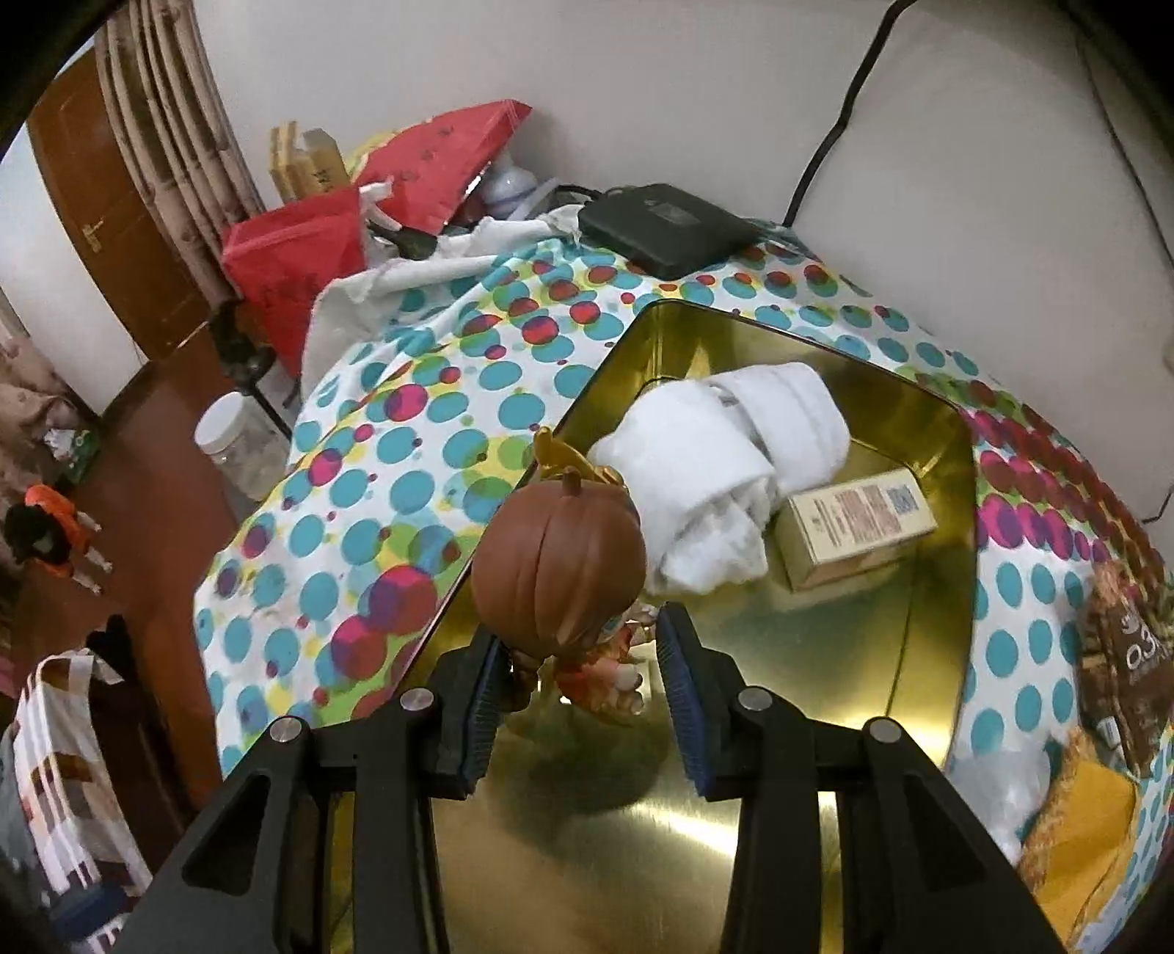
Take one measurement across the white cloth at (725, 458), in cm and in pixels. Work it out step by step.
Actual size ≈ 6.2 cm
Opposite edges: (690, 380), (765, 546)
Apparent size = √((765 - 690)² + (546 - 380)²) = 182 px
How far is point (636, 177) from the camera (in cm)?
34.3
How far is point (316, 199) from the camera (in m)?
0.236
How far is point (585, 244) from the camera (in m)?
0.298
